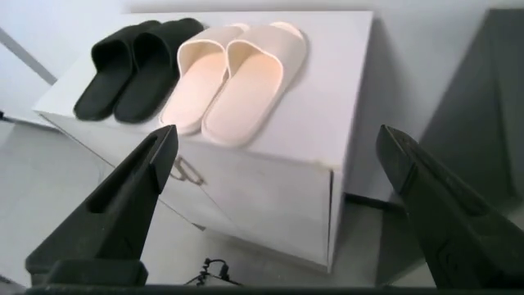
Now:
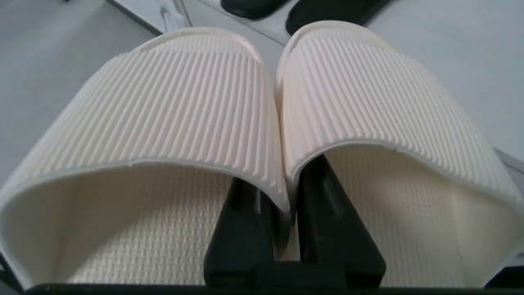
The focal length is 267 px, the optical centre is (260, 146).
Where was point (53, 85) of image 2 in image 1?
out of view
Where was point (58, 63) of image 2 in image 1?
out of view
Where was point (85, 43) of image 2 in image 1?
out of view
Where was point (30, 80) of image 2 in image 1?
out of view
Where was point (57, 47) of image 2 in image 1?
out of view
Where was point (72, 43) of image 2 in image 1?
out of view
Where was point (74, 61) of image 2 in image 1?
out of view
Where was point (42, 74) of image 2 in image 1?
out of view
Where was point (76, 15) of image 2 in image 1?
out of view
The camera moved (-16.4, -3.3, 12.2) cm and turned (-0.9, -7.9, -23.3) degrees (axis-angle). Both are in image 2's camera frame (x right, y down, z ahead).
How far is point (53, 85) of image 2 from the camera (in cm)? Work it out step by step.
Same point in image 1: out of view, so can't triangulate
Depth ≈ 149.0 cm
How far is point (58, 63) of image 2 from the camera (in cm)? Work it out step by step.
Same point in image 1: out of view, so can't triangulate
Depth ≈ 156.3 cm
